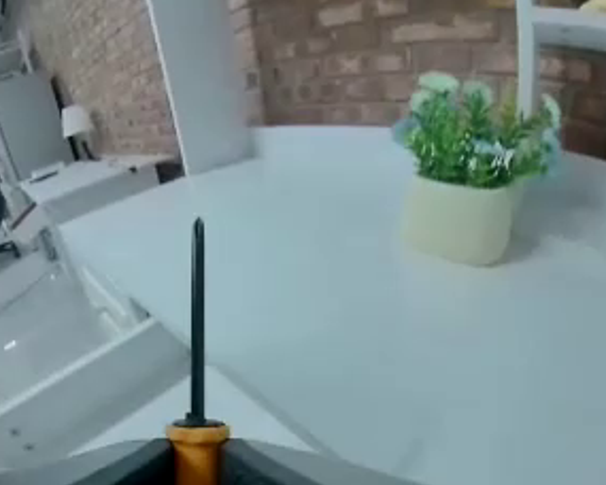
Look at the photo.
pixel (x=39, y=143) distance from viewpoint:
1928 millimetres
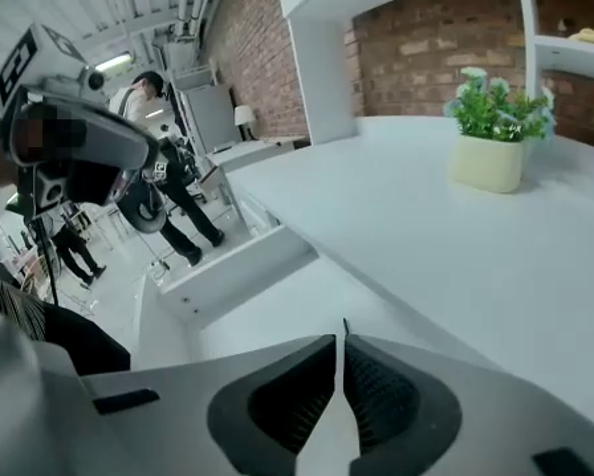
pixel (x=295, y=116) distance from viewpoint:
1357 millimetres
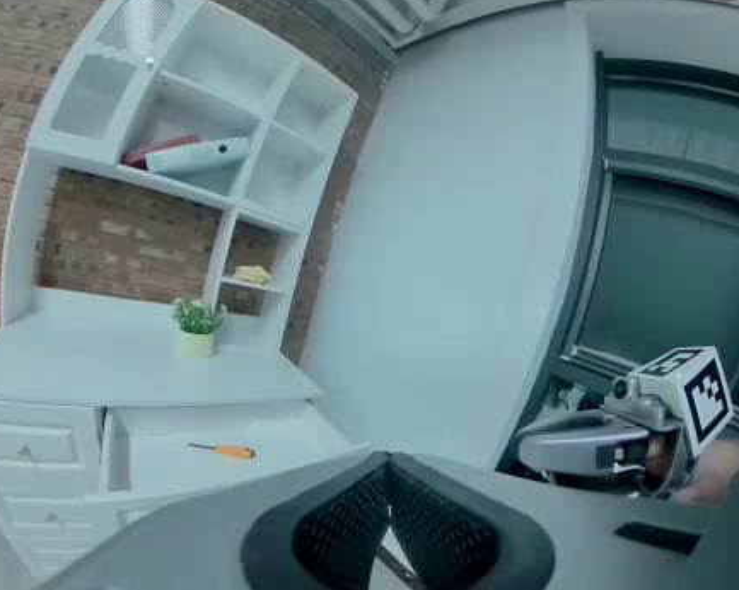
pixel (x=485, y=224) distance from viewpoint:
835 millimetres
